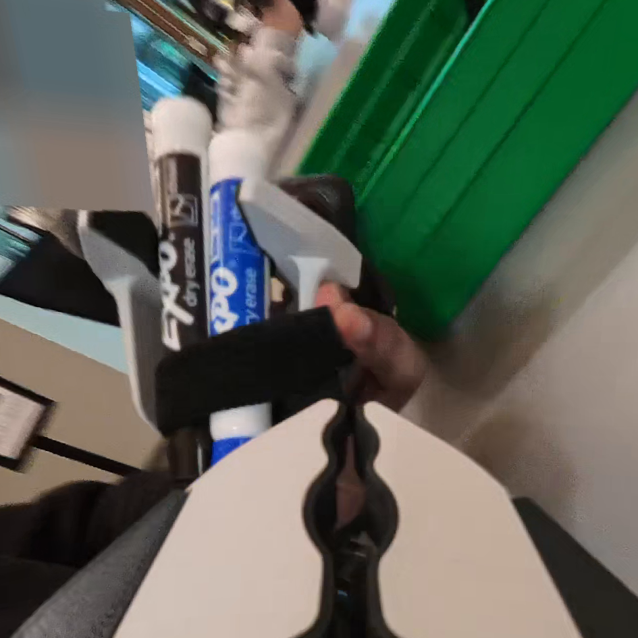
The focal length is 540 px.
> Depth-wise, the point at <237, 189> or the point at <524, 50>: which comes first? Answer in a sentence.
The point at <237, 189> is closest.
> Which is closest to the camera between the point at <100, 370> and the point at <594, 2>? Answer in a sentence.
The point at <594, 2> is nearer the lens.
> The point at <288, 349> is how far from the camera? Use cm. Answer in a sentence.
It's about 15 centimeters away.
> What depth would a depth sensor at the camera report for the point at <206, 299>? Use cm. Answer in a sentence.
It's about 17 centimeters away.
